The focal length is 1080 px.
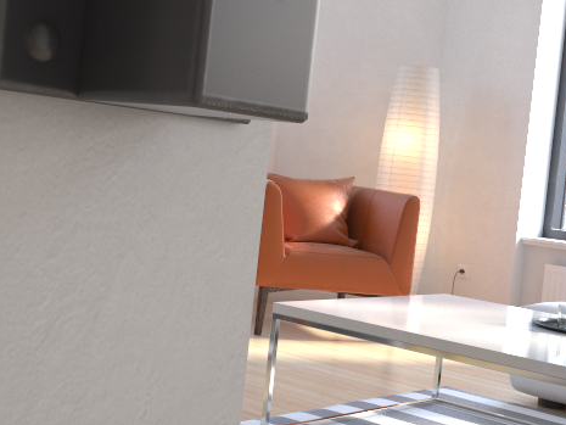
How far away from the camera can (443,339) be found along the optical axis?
3119 mm

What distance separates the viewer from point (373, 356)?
17.5ft

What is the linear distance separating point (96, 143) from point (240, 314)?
0.10 metres

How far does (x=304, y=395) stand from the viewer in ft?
14.0

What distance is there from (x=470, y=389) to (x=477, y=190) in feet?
7.18

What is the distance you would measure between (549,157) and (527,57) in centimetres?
66

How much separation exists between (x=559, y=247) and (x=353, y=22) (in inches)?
73.7

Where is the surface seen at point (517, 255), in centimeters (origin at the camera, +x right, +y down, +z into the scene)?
(141, 25, 662)

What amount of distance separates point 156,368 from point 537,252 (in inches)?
255

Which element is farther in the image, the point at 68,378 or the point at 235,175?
the point at 235,175

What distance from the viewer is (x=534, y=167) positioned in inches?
263

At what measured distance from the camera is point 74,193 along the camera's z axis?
0.34m

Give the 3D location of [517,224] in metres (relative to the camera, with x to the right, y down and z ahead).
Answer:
(1.40, 0.07, 6.58)

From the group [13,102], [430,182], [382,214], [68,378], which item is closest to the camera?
[13,102]

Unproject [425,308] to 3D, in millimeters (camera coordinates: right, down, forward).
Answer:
(490, 331, 3784)

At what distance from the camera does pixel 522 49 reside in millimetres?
6588

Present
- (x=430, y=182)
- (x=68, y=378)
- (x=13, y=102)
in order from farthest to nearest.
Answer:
(x=430, y=182) > (x=68, y=378) > (x=13, y=102)

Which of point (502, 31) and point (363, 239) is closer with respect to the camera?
point (363, 239)

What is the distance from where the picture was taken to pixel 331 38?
270 inches

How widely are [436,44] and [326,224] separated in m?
1.71

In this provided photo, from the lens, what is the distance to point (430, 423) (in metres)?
3.98

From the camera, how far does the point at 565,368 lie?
2889mm

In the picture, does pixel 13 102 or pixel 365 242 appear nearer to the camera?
pixel 13 102
